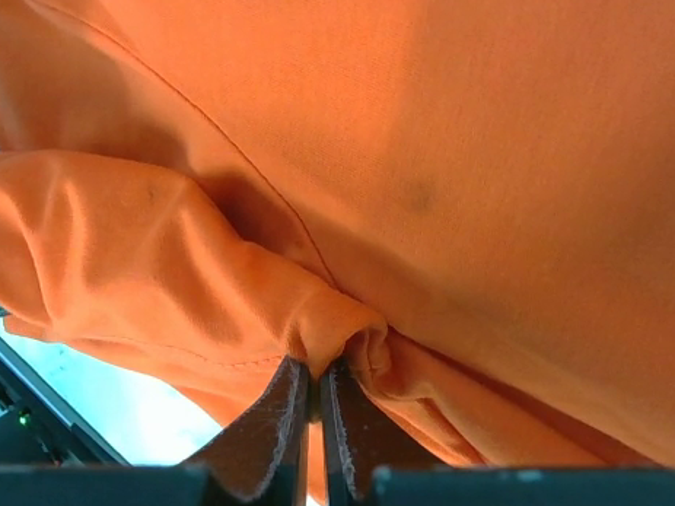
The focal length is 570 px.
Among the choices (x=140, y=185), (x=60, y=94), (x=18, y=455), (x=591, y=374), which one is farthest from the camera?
(x=18, y=455)

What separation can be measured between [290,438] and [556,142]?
0.225 ft

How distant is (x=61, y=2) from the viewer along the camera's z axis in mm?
164

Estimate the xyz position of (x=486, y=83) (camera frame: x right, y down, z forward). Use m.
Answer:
(0.027, -0.031, 0.106)

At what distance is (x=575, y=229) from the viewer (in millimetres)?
105

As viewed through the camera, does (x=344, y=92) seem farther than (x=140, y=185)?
No

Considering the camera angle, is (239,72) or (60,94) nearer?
(239,72)

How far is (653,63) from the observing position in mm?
89

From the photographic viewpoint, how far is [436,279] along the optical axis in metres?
0.126

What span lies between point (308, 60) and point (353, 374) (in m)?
0.070

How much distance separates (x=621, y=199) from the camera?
3.89 inches

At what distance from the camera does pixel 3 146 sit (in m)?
0.223

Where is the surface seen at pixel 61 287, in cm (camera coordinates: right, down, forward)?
(-8.1, 1.0, 16.5)

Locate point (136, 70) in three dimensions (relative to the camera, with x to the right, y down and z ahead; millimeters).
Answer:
(-56, -50, 158)

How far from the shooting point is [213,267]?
147 millimetres

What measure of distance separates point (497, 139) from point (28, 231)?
133mm

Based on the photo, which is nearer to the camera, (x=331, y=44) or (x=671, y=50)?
(x=671, y=50)

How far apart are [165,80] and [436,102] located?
7.8cm

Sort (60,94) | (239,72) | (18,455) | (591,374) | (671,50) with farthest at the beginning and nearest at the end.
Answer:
(18,455), (60,94), (239,72), (591,374), (671,50)

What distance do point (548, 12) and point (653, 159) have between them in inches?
1.16

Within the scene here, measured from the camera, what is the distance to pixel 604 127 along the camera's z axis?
0.317ft

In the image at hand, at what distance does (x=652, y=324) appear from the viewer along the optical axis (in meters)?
0.102

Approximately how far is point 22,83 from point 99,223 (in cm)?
8.3
